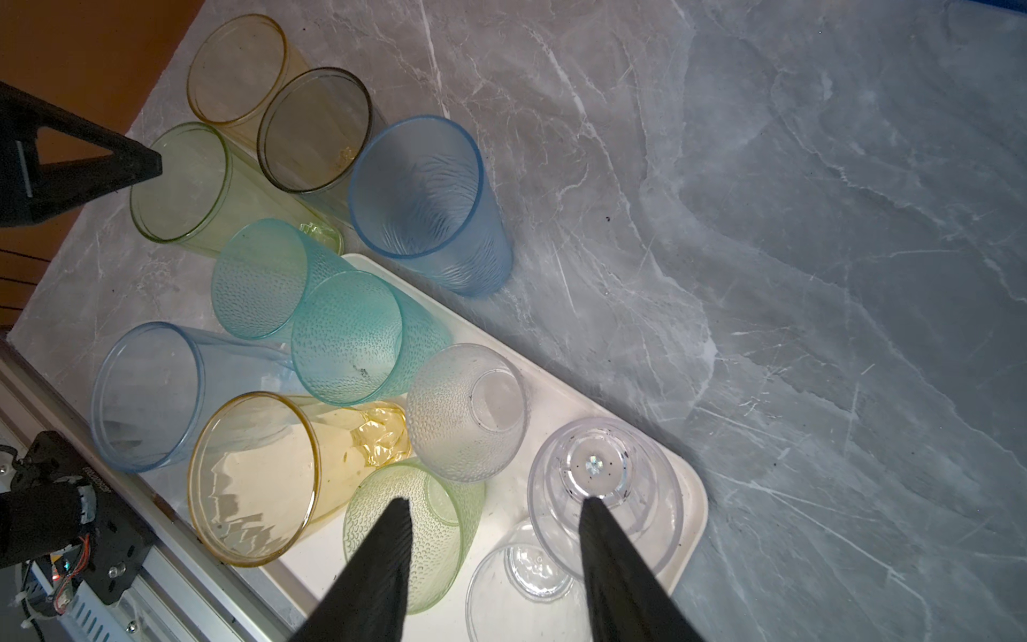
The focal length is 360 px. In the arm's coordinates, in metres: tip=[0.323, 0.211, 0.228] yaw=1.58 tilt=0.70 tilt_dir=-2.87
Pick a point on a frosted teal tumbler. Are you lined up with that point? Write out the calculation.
Frosted teal tumbler: pixel (365, 333)
Going straight down, the gripper lands at: (542, 446)
Error right in the picture: about -0.103 m
Error up in the picture: about 0.063 m
Picture right, in the arm's axes = (cos(yaw), sin(yaw)) = (cos(1.58), sin(1.58)) = (-0.009, 1.000)
Picture up, in the arm's axes = (-sin(yaw), cos(yaw)) = (-1.000, -0.009)
Move = error right * picture right + error up * picture up = -0.103 * (-0.009, 1.000) + 0.063 * (-1.000, -0.009) = (-0.062, -0.104) m
Goal = tip + move = (0.323, 0.211) + (-0.062, -0.104) = (0.261, 0.107) m
Length of the move = sqrt((-0.062)^2 + (-0.104)^2) = 0.121 m
Lined up (within 0.02 m)? 0.121 >= 0.02, so no
